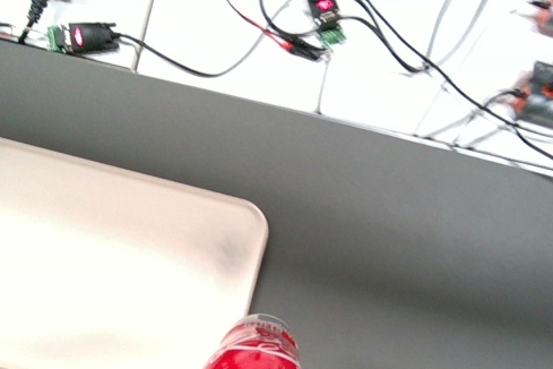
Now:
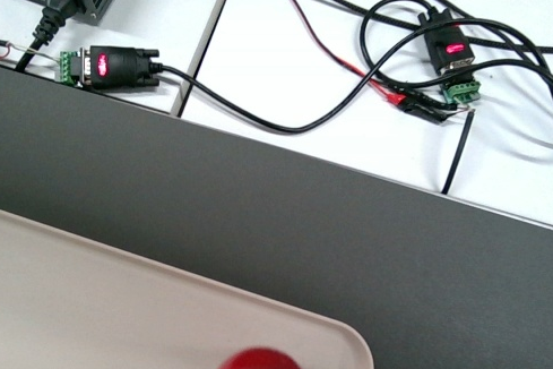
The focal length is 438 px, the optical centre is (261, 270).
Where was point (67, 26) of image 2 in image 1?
[49, 6]
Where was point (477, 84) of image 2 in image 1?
[340, 29]
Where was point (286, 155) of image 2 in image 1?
[210, 94]
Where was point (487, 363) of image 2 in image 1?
[340, 221]
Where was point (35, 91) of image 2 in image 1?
[34, 58]
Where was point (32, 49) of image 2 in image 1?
[27, 27]
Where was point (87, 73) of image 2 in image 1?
[69, 43]
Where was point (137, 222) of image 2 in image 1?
[115, 146]
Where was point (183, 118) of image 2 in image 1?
[139, 72]
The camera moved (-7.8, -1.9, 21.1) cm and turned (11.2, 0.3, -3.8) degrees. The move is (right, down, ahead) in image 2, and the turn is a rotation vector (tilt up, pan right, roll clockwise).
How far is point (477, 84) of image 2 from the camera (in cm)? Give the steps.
Same point in image 1: (340, 29)
Lens distortion: small
With the camera's turn undone = (340, 29) rotated by (-11.2, -0.3, 3.8) degrees = (343, 136)
Shift in x = 343 - 477 = -134 px
Pixels from centre = 343 - 261 = 82 px
Depth = (focal length × move right - pixels from centre × move ahead) / shift = (438 × (-7.8) - 82 × 21.1) / (-134) = (-3416.4 - 1730.2) / (-134) = -5146.6 / (-134) = 38.4 cm
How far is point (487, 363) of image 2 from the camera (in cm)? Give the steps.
Same point in image 1: (340, 221)
Lens distortion: small
With the camera's turn undone = (340, 221) rotated by (-11.2, -0.3, 3.8) degrees = (338, 312)
Shift in x = 338 - 487 = -149 px
Pixels from centre = 338 - 261 = 77 px
Depth = (focal length × move right - pixels from centre × move ahead) / shift = (438 × (-7.8) - 77 × 21.1) / (-149) = (-3416.4 - 1624.7) / (-149) = -5041.1 / (-149) = 33.8 cm
